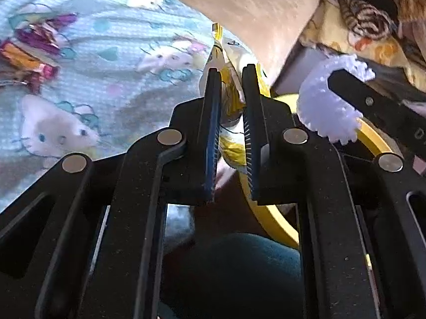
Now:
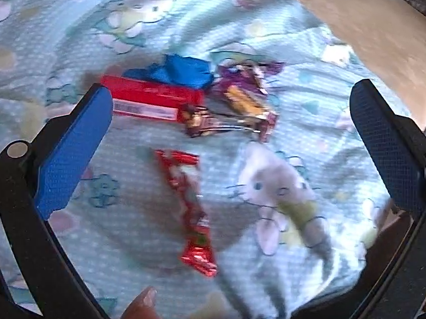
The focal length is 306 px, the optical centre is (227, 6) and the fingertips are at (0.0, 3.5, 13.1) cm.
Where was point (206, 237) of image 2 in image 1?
out of view
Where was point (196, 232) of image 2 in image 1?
out of view
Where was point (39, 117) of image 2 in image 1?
out of view
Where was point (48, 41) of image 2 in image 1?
out of view
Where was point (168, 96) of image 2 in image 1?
out of view
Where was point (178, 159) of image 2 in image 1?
out of view
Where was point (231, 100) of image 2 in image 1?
[8, 58]
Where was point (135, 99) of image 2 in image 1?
out of view
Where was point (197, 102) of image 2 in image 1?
out of view
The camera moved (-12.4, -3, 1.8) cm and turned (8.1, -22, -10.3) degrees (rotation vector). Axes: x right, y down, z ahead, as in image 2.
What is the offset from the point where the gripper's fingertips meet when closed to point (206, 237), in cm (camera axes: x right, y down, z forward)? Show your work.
Same point in image 1: out of view, so can't triangulate
Estimated depth ≈ 14.6 cm
Right of the camera ≈ -1.3 cm
Down from the camera ≈ 14.0 cm
From the fingertips = (right, down, depth) - fingertips = (-1.3, 14.0, 14.6) - (0.0, 3.5, 13.1) = (-1.3, 10.5, 1.5) cm
Would closing now pinch that exact spot? no
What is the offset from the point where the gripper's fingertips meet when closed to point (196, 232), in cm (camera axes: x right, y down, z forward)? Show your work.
Same point in image 1: out of view, so can't triangulate
Estimated depth ≈ 14.6 cm
Right of the camera ≈ -1.9 cm
Down from the camera ≈ 13.6 cm
From the fingertips = (right, down, depth) - fingertips = (-1.9, 13.6, 14.6) - (0.0, 3.5, 13.1) = (-1.9, 10.1, 1.5) cm
Would closing now pinch that exact spot? no
